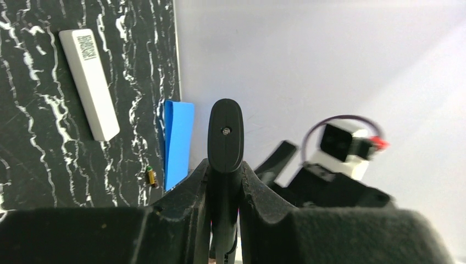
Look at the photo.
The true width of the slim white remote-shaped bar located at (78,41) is 39 mm.
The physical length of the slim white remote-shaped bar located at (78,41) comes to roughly 147 mm.
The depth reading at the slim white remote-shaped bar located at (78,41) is 283 mm.
